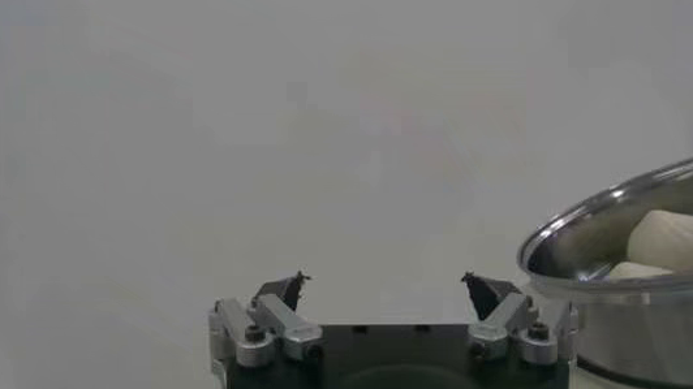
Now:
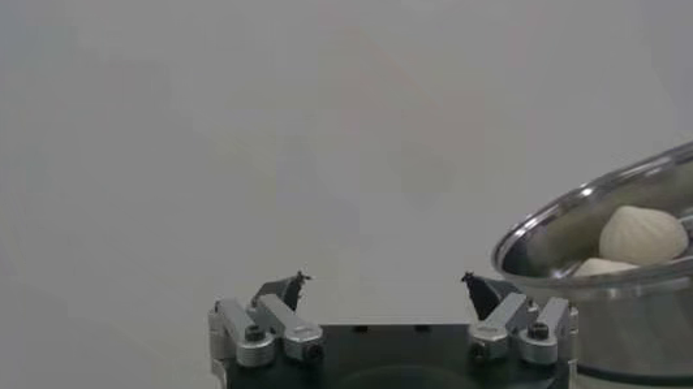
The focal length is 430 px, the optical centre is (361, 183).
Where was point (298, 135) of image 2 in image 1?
[322, 129]
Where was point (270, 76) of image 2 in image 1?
[295, 69]
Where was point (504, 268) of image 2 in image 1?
[530, 268]
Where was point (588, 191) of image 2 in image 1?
[618, 193]
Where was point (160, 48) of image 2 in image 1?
[188, 39]
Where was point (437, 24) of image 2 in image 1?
[464, 20]
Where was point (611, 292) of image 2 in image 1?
[645, 296]
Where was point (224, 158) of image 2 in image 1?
[248, 149]
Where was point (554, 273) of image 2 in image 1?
[580, 275]
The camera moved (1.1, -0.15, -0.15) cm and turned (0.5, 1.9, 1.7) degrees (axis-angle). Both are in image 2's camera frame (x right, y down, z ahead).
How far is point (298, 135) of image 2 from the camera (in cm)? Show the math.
Same point in image 1: (322, 129)
Lens distortion: small
With the camera's turn undone = (322, 129) rotated by (-0.5, -1.9, -1.7) degrees = (306, 134)
Disparity in x = 306 − 298 = 8 px, too small to triangulate
Depth by eye ≈ 61.5 cm
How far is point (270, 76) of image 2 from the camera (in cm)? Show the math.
Same point in image 1: (295, 69)
Lens distortion: small
With the camera's turn undone = (295, 69) rotated by (-0.5, -1.9, -1.7) degrees = (277, 75)
Disparity in x = 277 − 270 = 7 px, too small to triangulate
Depth by eye ≈ 61.1 cm
